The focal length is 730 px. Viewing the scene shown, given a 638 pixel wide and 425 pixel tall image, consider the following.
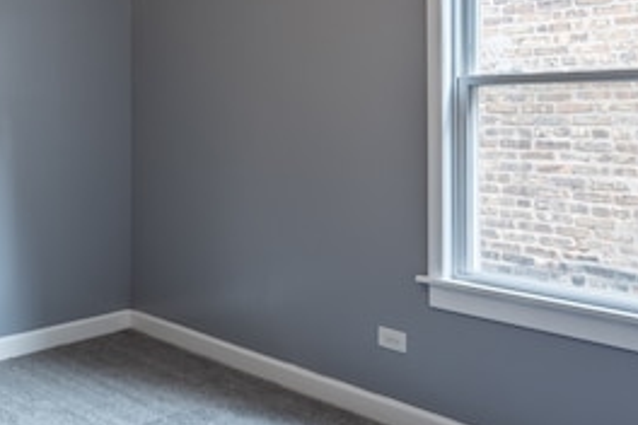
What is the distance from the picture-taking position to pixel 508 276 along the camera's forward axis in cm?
305

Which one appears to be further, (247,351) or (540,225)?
(247,351)

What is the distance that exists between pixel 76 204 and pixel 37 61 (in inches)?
33.4

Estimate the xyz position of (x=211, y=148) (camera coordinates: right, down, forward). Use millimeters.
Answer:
(-577, -341, 3860)

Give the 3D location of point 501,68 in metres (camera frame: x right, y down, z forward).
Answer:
(0.66, -0.56, 2.98)

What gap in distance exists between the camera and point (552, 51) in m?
2.86

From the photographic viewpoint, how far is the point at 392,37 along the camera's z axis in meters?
3.13

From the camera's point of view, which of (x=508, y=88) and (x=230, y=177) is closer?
(x=508, y=88)

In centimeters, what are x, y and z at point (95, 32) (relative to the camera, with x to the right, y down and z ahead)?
(-129, -104, 402)

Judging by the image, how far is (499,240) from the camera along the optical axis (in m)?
3.06

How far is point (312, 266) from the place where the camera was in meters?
3.51

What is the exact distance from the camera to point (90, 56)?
4006 millimetres

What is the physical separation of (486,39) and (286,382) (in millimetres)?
1799

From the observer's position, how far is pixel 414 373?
3.24m

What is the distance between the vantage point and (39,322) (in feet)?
12.8

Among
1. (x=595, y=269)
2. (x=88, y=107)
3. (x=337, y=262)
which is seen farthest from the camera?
(x=88, y=107)

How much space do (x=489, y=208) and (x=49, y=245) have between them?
2295 millimetres

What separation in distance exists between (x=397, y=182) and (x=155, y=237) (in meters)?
1.65

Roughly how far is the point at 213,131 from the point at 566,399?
1.98m

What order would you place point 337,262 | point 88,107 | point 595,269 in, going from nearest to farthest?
point 595,269 < point 337,262 < point 88,107

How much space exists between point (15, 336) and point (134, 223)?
972 millimetres

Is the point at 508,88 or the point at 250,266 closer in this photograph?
the point at 508,88

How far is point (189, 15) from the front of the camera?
3882 mm
